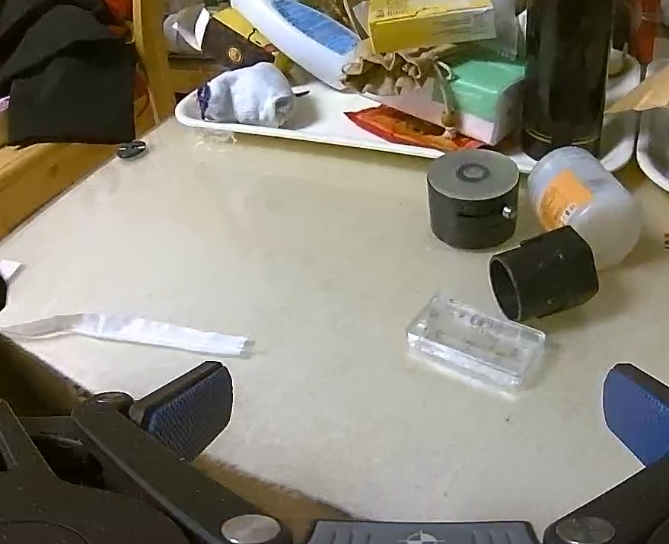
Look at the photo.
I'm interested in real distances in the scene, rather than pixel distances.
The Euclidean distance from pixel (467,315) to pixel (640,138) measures 23.0 cm.
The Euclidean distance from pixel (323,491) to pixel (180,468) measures 18.6 cm.
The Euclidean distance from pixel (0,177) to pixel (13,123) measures 9.0 cm.
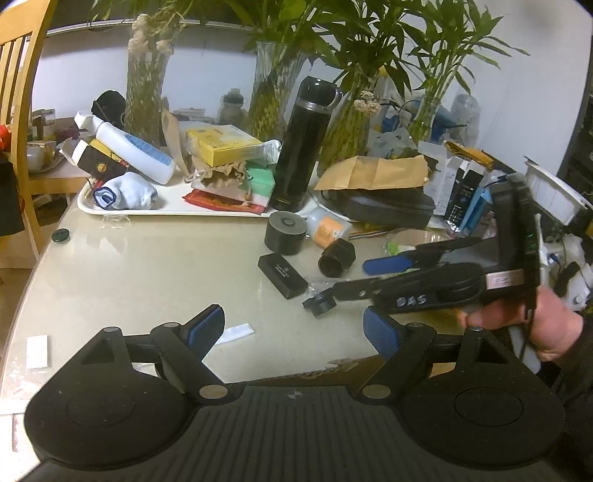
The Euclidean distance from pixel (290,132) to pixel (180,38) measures 76.9 cm.
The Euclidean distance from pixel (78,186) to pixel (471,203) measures 106.9 cm.
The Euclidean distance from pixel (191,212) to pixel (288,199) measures 17.3 cm.
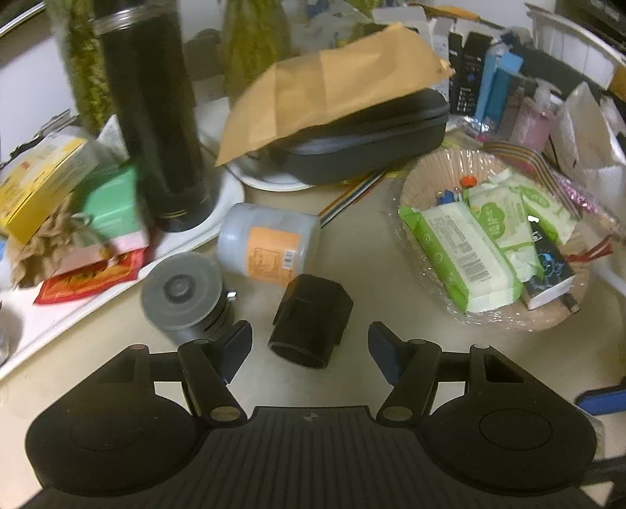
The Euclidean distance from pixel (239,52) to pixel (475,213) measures 35.9 cm.
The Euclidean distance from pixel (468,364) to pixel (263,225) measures 14.6 cm.
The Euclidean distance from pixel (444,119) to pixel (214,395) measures 32.5 cm.
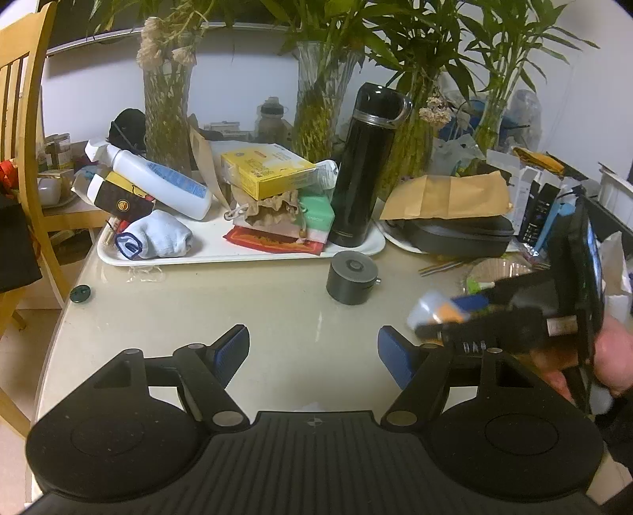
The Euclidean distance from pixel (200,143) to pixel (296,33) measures 24.2 cm.
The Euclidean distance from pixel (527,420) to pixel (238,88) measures 104.9 cm.
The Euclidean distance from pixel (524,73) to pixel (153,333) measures 97.2 cm.
